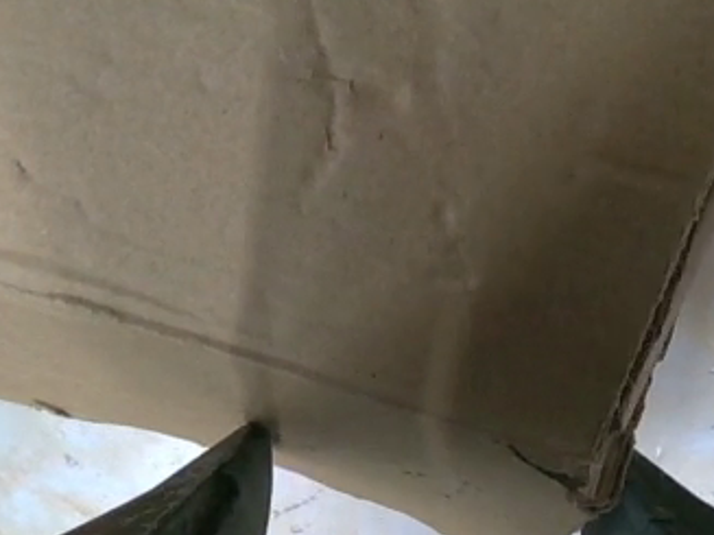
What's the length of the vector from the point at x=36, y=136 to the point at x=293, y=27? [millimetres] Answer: approx 38mm
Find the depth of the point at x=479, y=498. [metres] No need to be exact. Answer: Somewhere near 0.13m.
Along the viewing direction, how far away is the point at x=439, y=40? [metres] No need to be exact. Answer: Its depth is about 0.11m.
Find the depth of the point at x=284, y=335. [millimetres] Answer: It's roughly 124mm from the lens.
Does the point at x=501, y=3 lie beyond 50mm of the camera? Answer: yep
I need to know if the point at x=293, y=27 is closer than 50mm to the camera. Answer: nope
